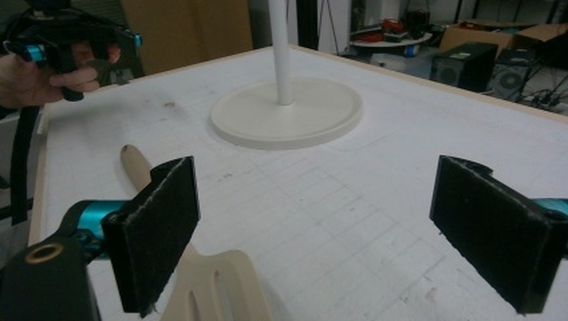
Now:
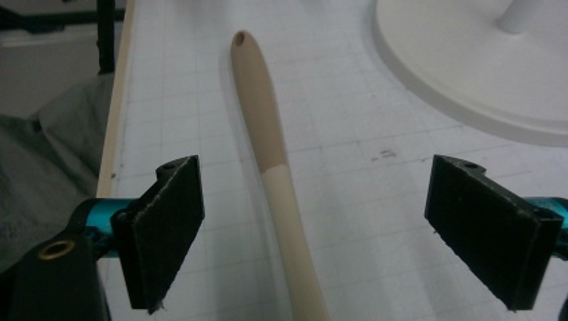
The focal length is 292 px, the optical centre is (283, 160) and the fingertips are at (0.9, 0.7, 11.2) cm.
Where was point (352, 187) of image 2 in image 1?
[208, 196]
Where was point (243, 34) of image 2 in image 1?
[126, 146]
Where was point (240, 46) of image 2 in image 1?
[125, 151]
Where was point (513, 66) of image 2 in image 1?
[290, 117]
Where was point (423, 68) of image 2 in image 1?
[241, 132]
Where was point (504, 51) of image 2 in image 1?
[284, 113]
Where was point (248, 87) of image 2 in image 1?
[133, 168]
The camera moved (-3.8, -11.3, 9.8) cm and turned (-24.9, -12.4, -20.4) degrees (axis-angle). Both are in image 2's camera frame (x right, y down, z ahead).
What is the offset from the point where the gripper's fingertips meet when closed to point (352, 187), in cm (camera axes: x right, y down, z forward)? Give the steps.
Match in image 1: (208, 196)
Lens distortion: small
Without the rotation = (208, 196) rotated by (24.9, 12.4, 20.4) degrees = (285, 51)
Shift in y = 51 − 187 = -136 px
Pixels from centre = 51 − 160 = -109 px
Depth = (focal length × move down − pixels from centre × move ahead) / shift = (292 × (-11.3) − (-109) × 9.8) / (-136) = (-3299.6 − (-1068.2)) / (-136) = -2231.4 / (-136) = 16.4 cm
Right of the camera = (x − centre x) × depth / focal length = (352 − 283) × 16.4 / 292 = 3.9 cm
Down from the camera = (y − centre y) × depth / focal length = (187 − 160) × 16.4 / 292 = 1.5 cm
Offset = (right, down, depth) − fingertips = (3.9, 1.5, 16.4) − (0.9, 0.7, 11.2) = (3.0, 0.8, 5.2) cm
If I closed now, would that point be between the fingertips? no
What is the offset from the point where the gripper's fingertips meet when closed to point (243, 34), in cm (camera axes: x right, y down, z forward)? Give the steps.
Match in image 1: (126, 146)
Lens distortion: small
Without the rotation = (126, 146) rotated by (24.9, 12.4, 20.4) degrees = (220, -33)
Shift in y = -33 − 34 = -67 px
Pixels from centre = -33 − 160 = -193 px
Depth = (focal length × move down − pixels from centre × move ahead) / shift = (292 × (-11.3) − (-193) × 9.8) / (-67) = (-3299.6 − (-1891.4)) / (-67) = -1408.2 / (-67) = 21.0 cm
Right of the camera = (x − centre x) × depth / focal length = (243 − 283) × 21.0 / 292 = -2.9 cm
Down from the camera = (y − centre y) × depth / focal length = (34 − 160) × 21.0 / 292 = -9.1 cm
Offset = (right, down, depth) − fingertips = (-2.9, -9.1, 21.0) − (0.9, 0.7, 11.2) = (-3.8, -9.8, 9.8) cm
If I closed now, would that point be between the fingertips? no
